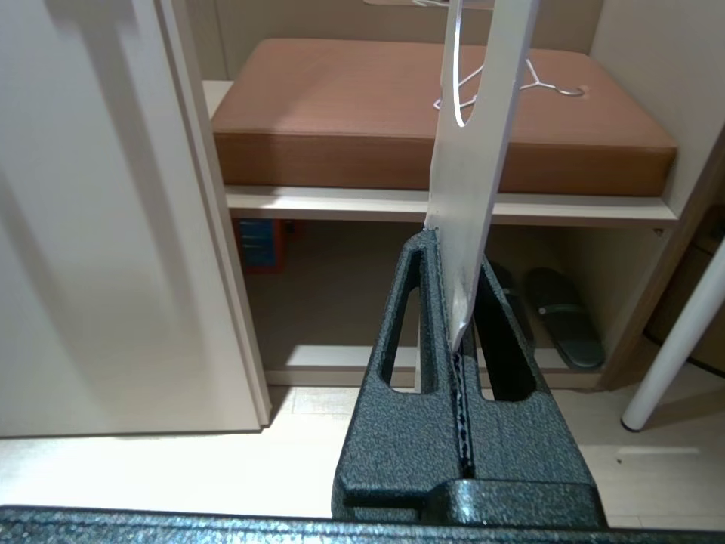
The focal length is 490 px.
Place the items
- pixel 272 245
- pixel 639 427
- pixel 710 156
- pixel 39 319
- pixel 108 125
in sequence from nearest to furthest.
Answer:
pixel 108 125
pixel 710 156
pixel 39 319
pixel 639 427
pixel 272 245

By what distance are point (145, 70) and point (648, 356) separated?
1.039 meters

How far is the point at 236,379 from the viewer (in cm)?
81.4

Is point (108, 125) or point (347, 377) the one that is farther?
point (347, 377)

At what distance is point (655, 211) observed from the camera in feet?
2.315

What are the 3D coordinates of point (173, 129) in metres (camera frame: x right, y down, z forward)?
(-0.204, -0.154, 0.543)

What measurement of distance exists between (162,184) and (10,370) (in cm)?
45.1

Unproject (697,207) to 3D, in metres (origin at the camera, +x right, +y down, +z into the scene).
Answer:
(0.485, -0.094, 0.674)

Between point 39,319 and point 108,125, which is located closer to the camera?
point 108,125

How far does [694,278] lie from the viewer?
2.968 feet

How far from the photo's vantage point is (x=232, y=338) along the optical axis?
750mm

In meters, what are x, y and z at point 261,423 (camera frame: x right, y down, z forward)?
(-0.182, 0.275, 0.902)

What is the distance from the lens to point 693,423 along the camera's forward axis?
89.9cm

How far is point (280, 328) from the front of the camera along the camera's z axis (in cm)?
102.7

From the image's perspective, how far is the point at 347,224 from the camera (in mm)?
1273

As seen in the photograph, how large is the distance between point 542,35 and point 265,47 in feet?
1.889

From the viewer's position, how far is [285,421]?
92.7 cm

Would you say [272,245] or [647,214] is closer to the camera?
[647,214]

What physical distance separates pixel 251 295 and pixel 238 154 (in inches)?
17.09

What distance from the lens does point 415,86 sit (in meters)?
0.824

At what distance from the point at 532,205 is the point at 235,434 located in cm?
65.8

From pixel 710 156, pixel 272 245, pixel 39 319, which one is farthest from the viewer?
pixel 272 245

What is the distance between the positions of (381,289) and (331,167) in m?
0.436
